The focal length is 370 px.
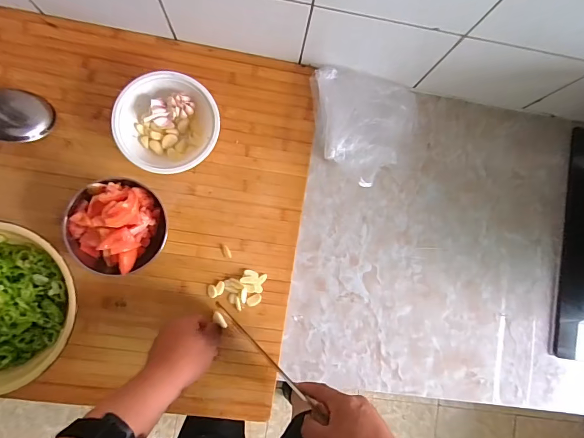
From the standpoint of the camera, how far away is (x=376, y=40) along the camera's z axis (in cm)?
59.5

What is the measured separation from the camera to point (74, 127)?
1.835 ft

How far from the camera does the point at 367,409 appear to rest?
433 mm

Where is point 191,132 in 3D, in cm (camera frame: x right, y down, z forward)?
(-15.3, -13.2, 56.2)

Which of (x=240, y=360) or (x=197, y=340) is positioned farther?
(x=240, y=360)

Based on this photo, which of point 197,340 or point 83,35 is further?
point 83,35

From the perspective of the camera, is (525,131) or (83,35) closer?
(83,35)

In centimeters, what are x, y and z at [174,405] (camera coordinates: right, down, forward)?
(-17.5, 27.7, 55.4)

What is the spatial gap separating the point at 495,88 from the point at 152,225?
1.930ft

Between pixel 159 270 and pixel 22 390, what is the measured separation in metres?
0.234

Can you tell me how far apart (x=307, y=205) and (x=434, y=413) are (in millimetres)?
1224

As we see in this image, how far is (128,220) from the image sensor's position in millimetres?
492

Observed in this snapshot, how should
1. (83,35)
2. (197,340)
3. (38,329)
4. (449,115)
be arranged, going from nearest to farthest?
(197,340), (38,329), (83,35), (449,115)

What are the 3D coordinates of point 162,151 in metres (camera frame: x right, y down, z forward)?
(-0.194, -0.101, 0.552)

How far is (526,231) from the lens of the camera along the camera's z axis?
2.140ft

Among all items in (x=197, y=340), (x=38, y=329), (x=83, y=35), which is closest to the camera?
(x=197, y=340)

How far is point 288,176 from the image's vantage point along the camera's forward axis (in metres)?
0.580

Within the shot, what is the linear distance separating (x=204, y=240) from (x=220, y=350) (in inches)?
6.69

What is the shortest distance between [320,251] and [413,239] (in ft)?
0.520

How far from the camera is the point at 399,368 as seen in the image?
1.996 ft

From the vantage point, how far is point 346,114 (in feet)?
1.878

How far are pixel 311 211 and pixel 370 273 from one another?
0.469ft

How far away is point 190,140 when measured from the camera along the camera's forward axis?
55.6cm
